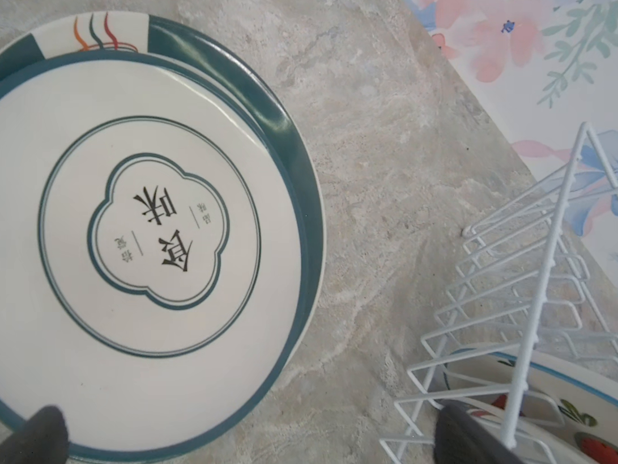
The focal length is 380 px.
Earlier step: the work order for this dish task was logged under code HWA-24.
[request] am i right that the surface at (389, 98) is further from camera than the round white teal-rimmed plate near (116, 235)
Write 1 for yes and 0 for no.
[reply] 1
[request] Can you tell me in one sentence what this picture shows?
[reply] Seen from above, stacked plates with dark teal rims sit on a grey stone-patterned surface beside a white wire rack holding dishware, with a floral-patterned surface in the corner.
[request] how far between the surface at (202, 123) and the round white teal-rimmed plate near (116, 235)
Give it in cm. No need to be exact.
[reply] about 8 centimetres
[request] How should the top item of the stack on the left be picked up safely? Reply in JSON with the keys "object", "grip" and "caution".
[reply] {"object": "top plate", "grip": "hold it firmly by the rim", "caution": "lift it gently so it doesn't slip or knock the plate beneath"}
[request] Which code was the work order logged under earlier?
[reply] The work order was logged under code HWA-24.
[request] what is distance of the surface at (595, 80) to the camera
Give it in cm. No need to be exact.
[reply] about 45 centimetres
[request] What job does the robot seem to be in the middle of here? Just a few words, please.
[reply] Placing plates in a rack
